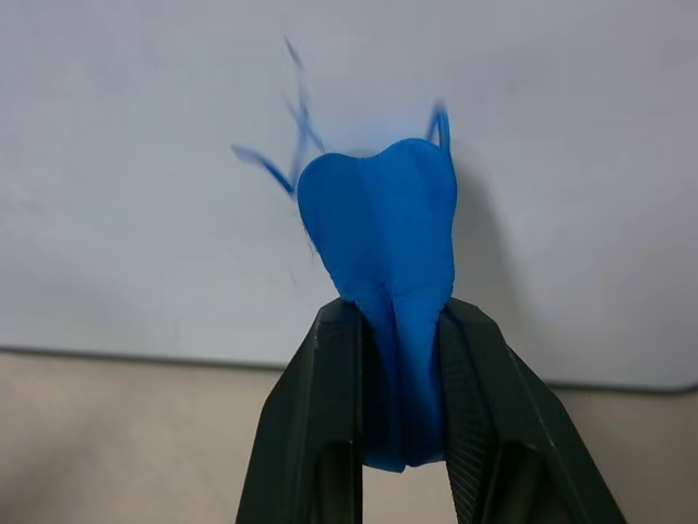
Prompt: So how far away from us is the whiteboard near (567,131) in this picture? In cm, please. No need to be exact. Return JSON.
Response: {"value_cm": 9}

Prompt: How far off is the surface at (158,85) from whoever took this picture? In cm, please. No need to be exact. Return JSON.
Response: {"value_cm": 9}

Prompt: Need the closer of the surface at (637,195) and the surface at (168,343) to the camera. Return JSON.
Response: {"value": "surface at (637,195)"}

Prompt: what is distance of the surface at (494,128) to the camera
In cm, please. No need to be exact. Return JSON.
Response: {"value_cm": 9}

Prompt: What's the distance to the surface at (684,191) from the camera position? In cm, please. No need to be exact. Return JSON.
Response: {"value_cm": 9}

Prompt: In this picture, how far from the camera is the surface at (341,27)? In cm, please. No need to be exact. Return JSON.
Response: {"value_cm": 8}

Prompt: How far apart, point to point, are the surface at (684,191) and the whiteboard near (567,131)? In cm, please. No need to be exact. Return JSON.
Response: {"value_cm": 3}

